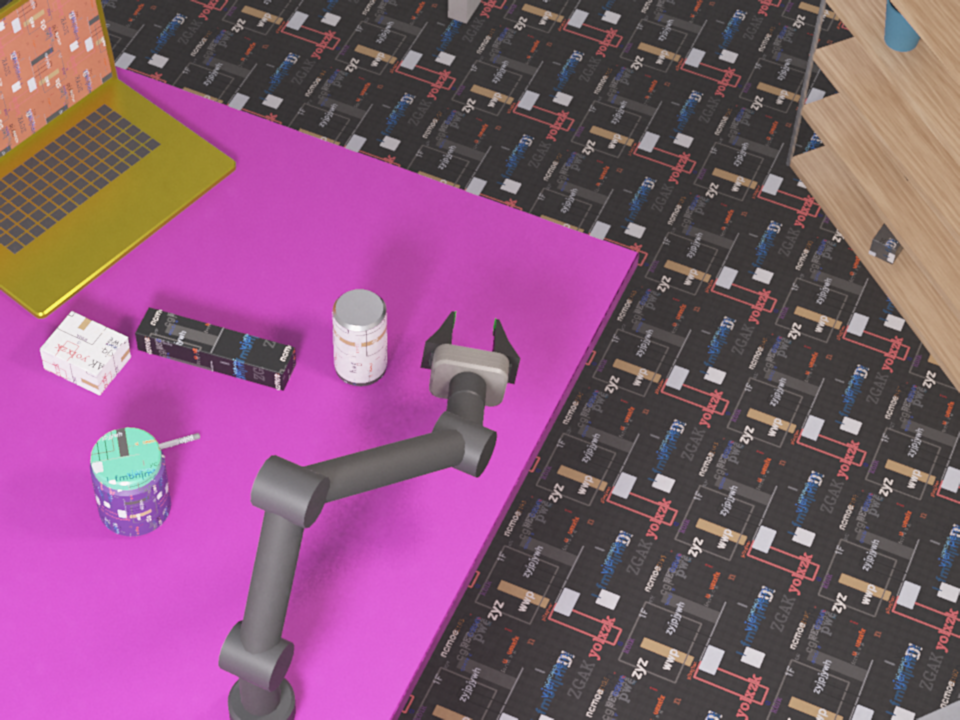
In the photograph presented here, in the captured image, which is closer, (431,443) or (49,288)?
(431,443)

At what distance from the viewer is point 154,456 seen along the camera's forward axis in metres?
2.48

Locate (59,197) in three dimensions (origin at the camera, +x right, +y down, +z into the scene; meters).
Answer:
(-0.560, -0.217, 2.847)

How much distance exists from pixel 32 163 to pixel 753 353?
1.25 metres

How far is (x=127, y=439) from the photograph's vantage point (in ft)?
8.18

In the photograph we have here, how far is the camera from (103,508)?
98.90 inches

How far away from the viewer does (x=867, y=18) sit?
3.40 metres

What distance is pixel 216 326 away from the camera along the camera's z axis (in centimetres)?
269.4

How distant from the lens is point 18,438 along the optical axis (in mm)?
2627

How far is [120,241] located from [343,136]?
1.02m

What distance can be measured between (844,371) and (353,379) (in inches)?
43.70

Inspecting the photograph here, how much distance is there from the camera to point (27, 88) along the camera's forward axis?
2.85 m

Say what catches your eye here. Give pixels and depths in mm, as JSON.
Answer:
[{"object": "jar", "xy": [130, 482], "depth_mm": 2459}, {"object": "laptop", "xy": [82, 155], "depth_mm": 2894}]

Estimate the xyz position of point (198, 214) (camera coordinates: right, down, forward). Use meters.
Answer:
(-0.376, -0.194, 2.854)

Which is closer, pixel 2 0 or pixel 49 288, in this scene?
pixel 49 288

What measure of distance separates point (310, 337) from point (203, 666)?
488mm

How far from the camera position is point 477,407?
2.45 meters

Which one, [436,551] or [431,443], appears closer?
[431,443]
